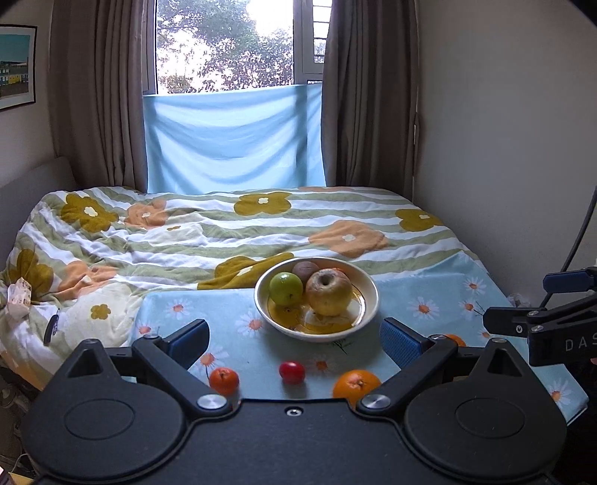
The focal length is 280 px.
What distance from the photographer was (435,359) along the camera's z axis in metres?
0.079

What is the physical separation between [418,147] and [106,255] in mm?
1678

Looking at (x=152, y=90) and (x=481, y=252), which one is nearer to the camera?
(x=481, y=252)

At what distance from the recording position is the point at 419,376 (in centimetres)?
7.1

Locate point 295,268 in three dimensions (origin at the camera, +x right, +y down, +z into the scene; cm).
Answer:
(0.2, 1.6, 48.9)

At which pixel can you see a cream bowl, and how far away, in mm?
(369, 299), 442 mm

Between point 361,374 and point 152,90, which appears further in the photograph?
point 152,90

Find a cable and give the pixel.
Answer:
(582,234)

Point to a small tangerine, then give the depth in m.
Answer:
[223, 379], 0.307 m

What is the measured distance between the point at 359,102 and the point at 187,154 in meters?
1.059

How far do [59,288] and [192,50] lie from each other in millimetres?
1463

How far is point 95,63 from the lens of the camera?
3.144 ft

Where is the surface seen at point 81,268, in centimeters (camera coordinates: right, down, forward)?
(-80.1, 3.6, 82.8)

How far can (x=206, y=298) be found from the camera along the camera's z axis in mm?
476

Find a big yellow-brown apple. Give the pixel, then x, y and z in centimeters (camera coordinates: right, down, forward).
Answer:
(330, 293), at (5.2, 4.9, 39.4)

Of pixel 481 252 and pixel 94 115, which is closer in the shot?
pixel 481 252

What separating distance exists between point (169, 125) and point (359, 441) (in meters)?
1.794

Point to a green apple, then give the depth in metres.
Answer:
[286,288], 0.428 metres

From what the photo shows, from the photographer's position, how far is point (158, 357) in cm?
8.1

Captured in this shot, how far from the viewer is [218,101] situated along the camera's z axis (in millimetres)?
1408

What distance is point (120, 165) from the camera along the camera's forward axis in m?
1.366

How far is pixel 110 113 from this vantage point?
3.797 feet

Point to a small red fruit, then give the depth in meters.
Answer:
(292, 371), 0.326 meters
